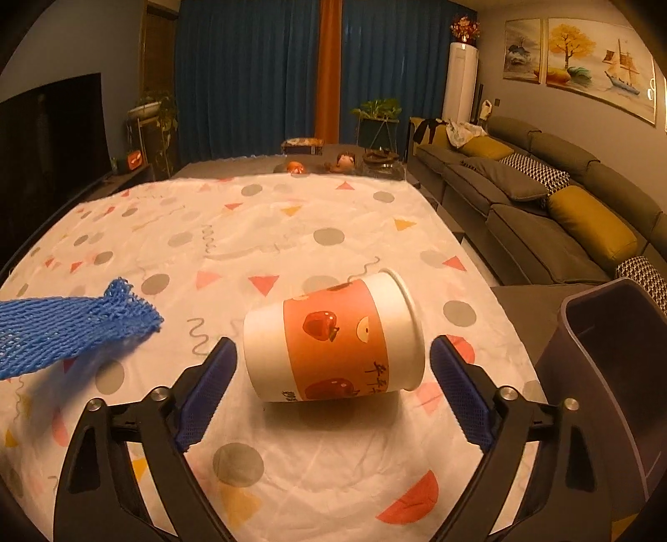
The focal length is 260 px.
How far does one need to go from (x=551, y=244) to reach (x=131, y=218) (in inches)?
56.88

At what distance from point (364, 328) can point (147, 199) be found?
45.1 centimetres

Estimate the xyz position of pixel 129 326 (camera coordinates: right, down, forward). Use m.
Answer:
(-0.158, 0.041, 0.153)

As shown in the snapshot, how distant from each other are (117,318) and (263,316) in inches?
5.69

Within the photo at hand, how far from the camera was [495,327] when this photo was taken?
186 mm

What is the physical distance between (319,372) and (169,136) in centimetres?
243.7

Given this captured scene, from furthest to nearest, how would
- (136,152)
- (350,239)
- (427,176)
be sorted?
1. (427,176)
2. (136,152)
3. (350,239)

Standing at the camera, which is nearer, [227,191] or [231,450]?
[231,450]

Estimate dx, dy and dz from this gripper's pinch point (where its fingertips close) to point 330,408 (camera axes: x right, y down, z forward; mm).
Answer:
(-2, 42, 6)

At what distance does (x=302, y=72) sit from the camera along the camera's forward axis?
225.0cm

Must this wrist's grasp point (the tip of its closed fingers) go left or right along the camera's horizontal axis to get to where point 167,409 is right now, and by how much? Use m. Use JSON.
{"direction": "left", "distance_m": 0.052}

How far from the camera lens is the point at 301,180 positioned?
0.397m

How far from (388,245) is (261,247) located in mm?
132

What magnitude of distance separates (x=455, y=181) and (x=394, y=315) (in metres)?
1.808

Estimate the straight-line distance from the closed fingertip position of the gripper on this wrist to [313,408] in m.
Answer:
0.043

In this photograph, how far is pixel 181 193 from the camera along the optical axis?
36.8 centimetres

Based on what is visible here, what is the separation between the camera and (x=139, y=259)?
229 mm

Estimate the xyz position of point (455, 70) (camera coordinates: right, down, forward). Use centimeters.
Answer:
(143.2, -235.0, 202.9)

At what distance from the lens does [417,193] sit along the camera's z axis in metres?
0.394

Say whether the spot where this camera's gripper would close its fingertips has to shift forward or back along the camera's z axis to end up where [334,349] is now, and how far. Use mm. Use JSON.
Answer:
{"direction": "back", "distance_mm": 23}

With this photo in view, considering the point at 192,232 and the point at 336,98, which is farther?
the point at 336,98

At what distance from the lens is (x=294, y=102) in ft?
8.100

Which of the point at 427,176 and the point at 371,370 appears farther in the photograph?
the point at 427,176

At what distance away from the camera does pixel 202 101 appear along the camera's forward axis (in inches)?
90.56

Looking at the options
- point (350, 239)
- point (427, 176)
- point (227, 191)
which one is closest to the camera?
point (350, 239)

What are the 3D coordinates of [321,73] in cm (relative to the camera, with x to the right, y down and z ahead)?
(-11.1, -223.5, 225.4)

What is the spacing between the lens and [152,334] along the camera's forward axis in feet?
0.526
